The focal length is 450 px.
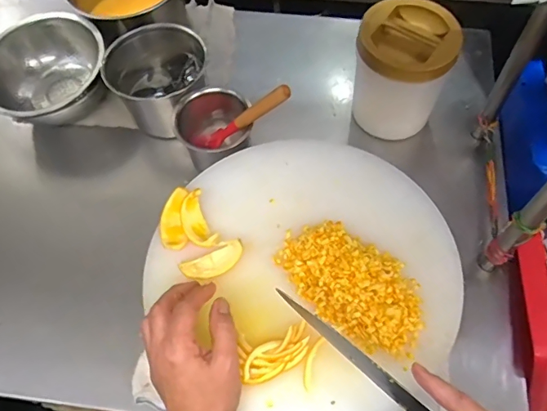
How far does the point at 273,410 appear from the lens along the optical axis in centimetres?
45.4

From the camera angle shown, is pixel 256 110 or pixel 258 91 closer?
pixel 256 110

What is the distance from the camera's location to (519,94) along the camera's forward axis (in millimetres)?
702

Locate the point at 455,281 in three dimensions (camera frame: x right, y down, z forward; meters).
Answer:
(0.209, 0.087, 0.513)

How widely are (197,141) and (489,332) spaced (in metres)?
0.514

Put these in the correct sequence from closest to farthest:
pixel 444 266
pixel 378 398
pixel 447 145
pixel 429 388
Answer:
pixel 429 388 < pixel 378 398 < pixel 444 266 < pixel 447 145

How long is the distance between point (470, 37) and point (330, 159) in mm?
506

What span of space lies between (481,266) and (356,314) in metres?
0.268

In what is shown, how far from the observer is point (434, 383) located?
39.7 centimetres

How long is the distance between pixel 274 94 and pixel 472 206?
0.348 m

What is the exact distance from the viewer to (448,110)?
785mm

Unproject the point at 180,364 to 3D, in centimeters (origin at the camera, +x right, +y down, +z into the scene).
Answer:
(-8.5, 14.5, 41.4)

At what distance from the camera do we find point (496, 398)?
0.570 metres

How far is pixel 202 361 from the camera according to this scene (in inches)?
16.56

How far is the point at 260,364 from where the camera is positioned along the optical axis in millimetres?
466

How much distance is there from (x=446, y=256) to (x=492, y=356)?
0.176 m

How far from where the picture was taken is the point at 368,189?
23.16 inches

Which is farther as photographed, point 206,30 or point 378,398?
point 206,30

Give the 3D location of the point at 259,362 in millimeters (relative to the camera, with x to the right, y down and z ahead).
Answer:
(-15, 162, 467)

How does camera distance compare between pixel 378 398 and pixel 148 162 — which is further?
pixel 148 162

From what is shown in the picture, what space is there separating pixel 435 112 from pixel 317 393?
0.528 meters

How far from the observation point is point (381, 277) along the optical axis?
1.637 ft

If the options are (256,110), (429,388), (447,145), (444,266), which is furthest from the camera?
(447,145)
